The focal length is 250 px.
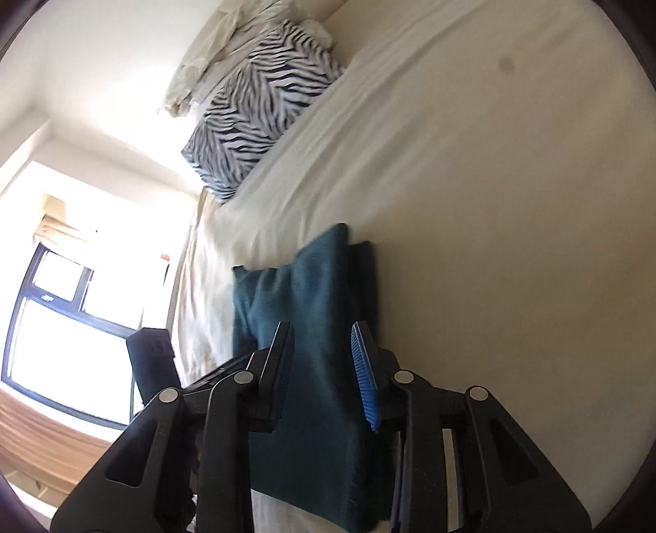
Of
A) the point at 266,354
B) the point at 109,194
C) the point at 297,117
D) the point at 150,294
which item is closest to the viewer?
the point at 266,354

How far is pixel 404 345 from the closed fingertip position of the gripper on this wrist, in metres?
0.092

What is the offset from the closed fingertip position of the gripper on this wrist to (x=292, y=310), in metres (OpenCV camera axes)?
(-0.034, 0.015, 0.147)

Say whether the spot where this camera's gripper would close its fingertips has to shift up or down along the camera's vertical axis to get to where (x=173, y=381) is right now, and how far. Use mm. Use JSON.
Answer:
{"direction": "down", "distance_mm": 95}

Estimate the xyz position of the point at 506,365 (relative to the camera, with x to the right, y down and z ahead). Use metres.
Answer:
(0.118, 0.064, 0.121)

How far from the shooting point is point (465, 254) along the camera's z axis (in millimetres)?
170

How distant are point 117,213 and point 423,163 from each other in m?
2.693

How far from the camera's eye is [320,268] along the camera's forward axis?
0.839 feet

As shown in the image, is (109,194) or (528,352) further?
(109,194)

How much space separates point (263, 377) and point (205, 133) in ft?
2.891

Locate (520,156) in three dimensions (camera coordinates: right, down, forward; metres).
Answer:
(0.159, -0.086, 0.143)

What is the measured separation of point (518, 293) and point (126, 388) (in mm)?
3023

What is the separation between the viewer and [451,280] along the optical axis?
17.4 cm

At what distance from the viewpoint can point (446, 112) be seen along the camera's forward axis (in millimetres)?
214

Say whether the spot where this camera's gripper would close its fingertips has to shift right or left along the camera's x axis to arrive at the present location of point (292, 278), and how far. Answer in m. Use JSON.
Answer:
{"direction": "left", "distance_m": 0.036}

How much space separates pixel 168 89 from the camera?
737 mm

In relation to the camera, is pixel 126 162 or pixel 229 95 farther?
pixel 126 162

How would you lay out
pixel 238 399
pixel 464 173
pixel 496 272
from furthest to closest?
pixel 464 173, pixel 496 272, pixel 238 399

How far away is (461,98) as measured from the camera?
200mm

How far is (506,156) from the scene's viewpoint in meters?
0.153

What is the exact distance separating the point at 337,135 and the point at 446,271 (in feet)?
0.978

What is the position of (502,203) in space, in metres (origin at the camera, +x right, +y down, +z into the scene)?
(0.137, -0.047, 0.153)

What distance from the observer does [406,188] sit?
0.236 meters

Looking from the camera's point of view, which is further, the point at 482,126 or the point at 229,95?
the point at 229,95

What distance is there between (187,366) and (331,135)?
2.151 ft

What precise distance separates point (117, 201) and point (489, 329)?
2.658 metres

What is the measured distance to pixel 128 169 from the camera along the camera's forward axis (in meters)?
1.863
